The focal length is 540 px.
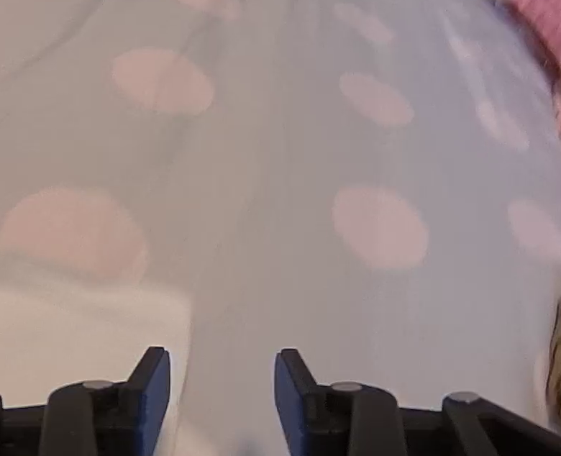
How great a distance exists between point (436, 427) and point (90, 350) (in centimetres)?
15.5

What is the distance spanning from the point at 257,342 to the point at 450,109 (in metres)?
0.34

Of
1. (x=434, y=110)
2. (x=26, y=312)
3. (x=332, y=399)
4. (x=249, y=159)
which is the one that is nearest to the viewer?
(x=332, y=399)

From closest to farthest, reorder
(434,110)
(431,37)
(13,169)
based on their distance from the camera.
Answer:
(13,169)
(434,110)
(431,37)

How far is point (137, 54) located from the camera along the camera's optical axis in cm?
33.8

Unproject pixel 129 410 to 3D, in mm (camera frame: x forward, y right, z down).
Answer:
(94, -28, 35)

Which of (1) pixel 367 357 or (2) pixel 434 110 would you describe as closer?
(1) pixel 367 357

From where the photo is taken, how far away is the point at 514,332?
0.32 meters

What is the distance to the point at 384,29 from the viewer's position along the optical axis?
53.7 centimetres

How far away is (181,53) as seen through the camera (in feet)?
1.18

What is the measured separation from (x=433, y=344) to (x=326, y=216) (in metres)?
0.10

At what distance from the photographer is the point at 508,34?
0.76 m

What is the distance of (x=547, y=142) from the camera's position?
0.55 meters

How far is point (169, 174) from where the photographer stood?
283 mm

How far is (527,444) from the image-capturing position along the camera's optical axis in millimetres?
76

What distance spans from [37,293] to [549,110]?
25.29 inches

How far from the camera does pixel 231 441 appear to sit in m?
0.20

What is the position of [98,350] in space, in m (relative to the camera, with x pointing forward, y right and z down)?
(0.205, -0.074, 0.050)

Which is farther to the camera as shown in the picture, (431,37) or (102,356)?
(431,37)

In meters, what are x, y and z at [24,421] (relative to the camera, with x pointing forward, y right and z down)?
(0.086, -0.046, 0.036)

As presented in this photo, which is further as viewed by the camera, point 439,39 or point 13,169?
point 439,39

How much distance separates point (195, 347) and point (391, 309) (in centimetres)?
11.6

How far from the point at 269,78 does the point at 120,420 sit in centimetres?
32.5
